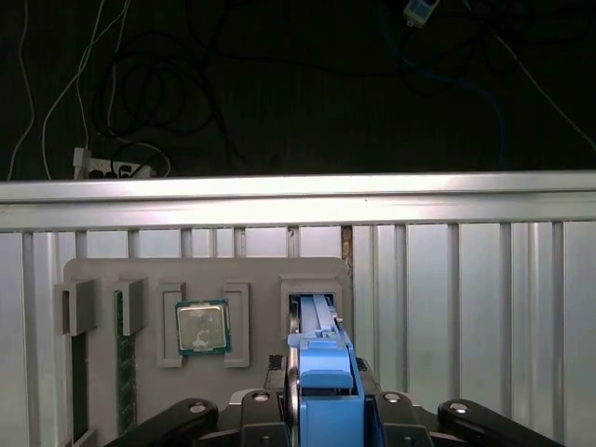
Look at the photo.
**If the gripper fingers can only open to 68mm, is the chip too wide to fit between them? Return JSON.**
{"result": false}

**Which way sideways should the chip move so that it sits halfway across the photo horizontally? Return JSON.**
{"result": "right"}

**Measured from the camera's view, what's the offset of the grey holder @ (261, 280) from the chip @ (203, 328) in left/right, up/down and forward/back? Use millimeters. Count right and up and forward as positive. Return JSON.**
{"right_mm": 39, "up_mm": 32, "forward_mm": 12}

